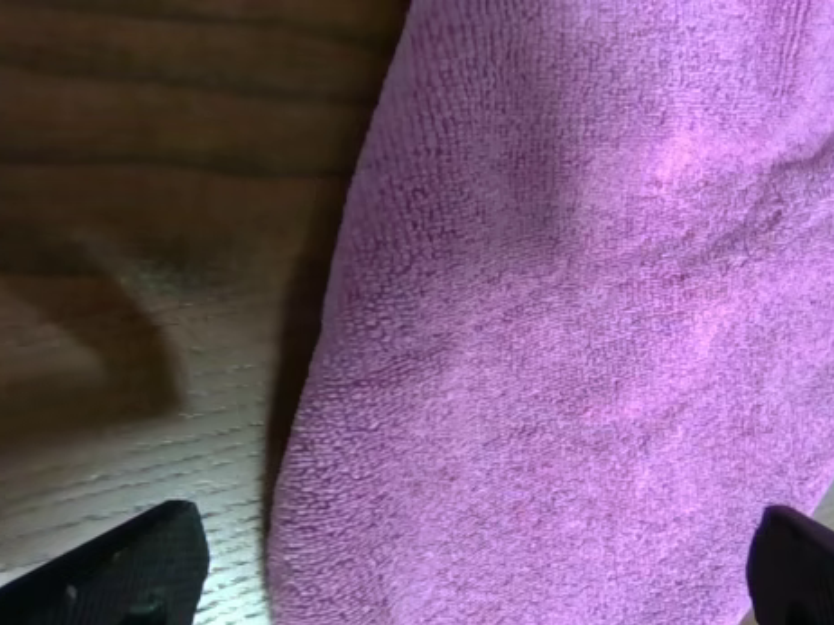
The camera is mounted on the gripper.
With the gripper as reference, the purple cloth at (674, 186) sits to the right.
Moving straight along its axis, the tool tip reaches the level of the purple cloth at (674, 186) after 8 centimeters.
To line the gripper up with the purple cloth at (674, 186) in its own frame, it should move 5 centimeters right and 4 centimeters up.
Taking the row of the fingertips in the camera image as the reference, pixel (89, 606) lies below it.
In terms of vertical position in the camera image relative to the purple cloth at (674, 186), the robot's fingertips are further down.
